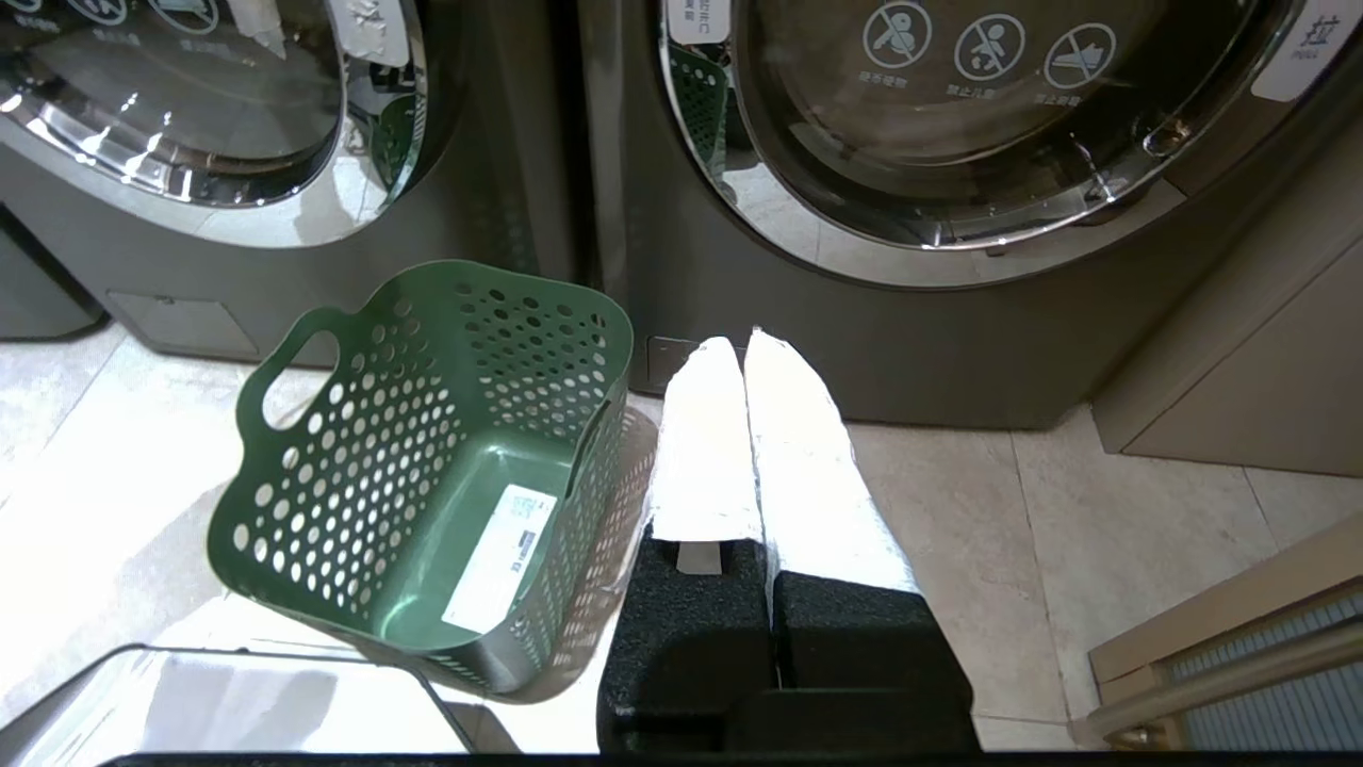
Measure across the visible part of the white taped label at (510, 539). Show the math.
True size: about 18.9 cm
Endpoints: (467, 628), (535, 491)
Apparent size = sqrt((535 - 467)^2 + (628 - 491)^2) = 153 px
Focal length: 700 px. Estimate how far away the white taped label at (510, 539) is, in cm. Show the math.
Depth = focal length * true size / apparent size = 700 * 18.9 / 153 = 86.5 cm
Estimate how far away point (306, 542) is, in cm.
67.3
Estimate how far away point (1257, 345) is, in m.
0.762
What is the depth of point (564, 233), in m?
0.831
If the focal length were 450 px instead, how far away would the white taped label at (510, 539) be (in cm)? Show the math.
Depth = focal length * true size / apparent size = 450 * 18.9 / 153 = 55.6 cm
